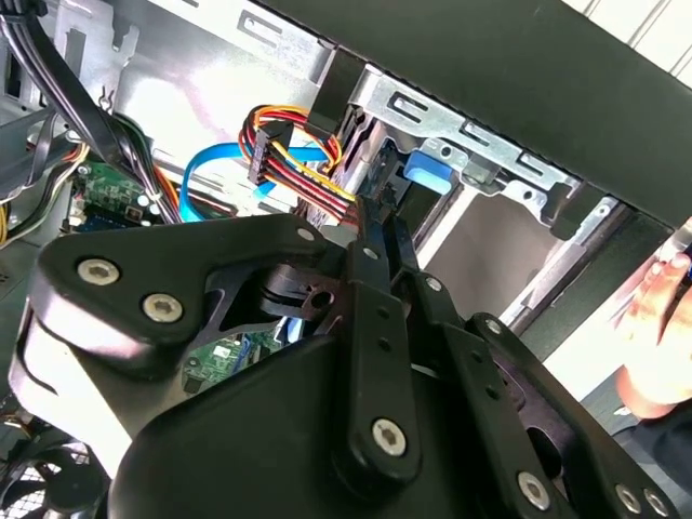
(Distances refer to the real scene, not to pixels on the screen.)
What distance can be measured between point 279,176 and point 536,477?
0.122 m

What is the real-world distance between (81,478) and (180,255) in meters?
0.346

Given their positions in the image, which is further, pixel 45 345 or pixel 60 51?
pixel 60 51

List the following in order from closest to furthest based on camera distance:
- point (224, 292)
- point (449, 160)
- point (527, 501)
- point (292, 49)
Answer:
1. point (527, 501)
2. point (224, 292)
3. point (292, 49)
4. point (449, 160)

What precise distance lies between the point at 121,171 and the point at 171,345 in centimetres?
19.2

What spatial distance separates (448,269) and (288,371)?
0.704 feet

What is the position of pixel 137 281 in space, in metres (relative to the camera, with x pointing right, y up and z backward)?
(-0.036, -0.005, -0.075)

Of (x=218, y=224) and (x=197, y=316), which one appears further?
(x=218, y=224)

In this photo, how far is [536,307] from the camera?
167 mm

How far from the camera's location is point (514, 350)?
11.5 cm

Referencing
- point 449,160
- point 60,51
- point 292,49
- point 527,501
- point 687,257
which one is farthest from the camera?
point 687,257

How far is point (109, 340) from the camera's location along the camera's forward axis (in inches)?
2.67

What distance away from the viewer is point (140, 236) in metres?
0.085

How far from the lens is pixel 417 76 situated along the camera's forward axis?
0.119m

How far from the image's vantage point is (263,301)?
0.368 ft

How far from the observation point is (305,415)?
72 millimetres

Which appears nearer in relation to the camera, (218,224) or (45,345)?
(45,345)

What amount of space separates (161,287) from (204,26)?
3.03 inches

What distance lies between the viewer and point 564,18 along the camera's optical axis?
111 millimetres

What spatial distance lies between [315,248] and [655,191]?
4.45 inches

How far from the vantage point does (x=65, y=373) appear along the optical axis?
7.2 cm

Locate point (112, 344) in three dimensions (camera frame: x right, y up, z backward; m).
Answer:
(-0.037, -0.014, -0.068)

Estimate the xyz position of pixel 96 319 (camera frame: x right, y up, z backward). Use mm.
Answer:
(-39, -10, -67)
